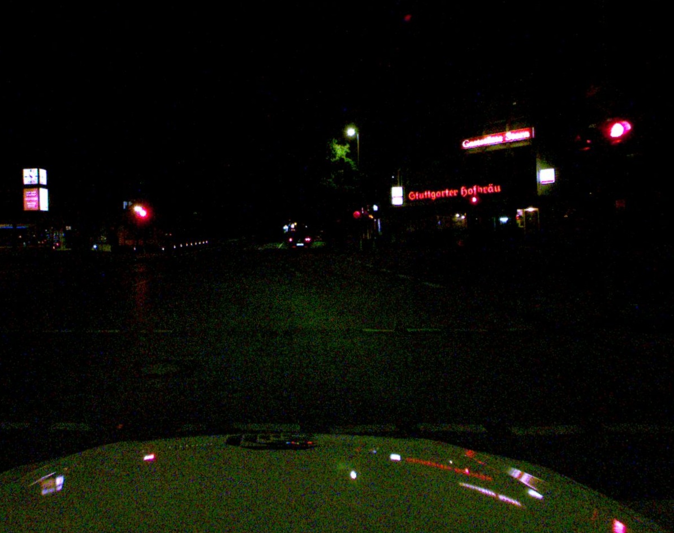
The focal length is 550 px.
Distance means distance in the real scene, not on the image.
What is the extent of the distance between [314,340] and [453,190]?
32389mm

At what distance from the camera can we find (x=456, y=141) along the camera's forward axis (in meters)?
38.2

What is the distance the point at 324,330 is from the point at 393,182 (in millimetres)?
40325

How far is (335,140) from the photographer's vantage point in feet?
124

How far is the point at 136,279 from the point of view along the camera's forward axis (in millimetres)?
17709

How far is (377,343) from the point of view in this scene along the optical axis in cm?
749

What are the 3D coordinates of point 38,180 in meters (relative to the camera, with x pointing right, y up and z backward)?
(-16.27, 4.56, -27.95)

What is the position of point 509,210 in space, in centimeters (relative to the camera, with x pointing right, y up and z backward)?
(1142, 373, -3844)

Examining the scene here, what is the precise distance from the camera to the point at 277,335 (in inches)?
317

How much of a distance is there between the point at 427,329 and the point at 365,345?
1532 millimetres

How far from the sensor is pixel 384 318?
9.72 meters

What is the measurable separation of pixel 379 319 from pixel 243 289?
17.7ft

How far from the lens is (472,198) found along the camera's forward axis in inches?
1245

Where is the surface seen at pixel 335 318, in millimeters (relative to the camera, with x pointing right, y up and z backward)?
(-39, -871, -9585)

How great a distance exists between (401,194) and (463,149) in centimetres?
648

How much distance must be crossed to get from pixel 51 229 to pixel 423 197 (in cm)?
3483

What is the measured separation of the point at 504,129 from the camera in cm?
3585

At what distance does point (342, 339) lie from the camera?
7717mm
